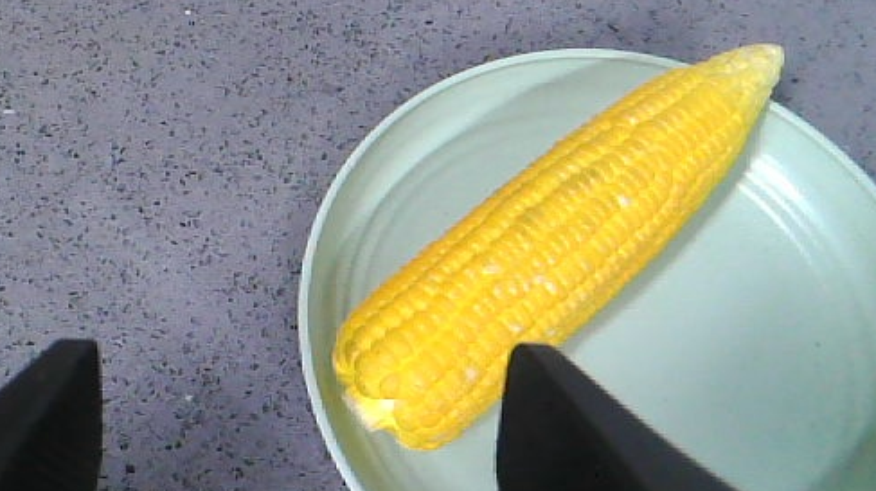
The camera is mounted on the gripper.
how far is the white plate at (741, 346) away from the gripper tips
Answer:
Approximately 220 mm
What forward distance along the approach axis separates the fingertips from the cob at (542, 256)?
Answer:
Approximately 130 mm
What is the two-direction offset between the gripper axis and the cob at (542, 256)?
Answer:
Right 69 mm, then down 42 mm
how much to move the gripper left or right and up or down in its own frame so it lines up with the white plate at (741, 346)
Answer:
Right 141 mm, then down 83 mm
